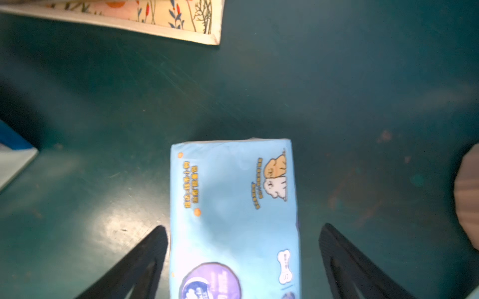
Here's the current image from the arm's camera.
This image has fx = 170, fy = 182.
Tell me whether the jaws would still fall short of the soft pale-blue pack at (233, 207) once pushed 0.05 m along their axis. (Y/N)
N
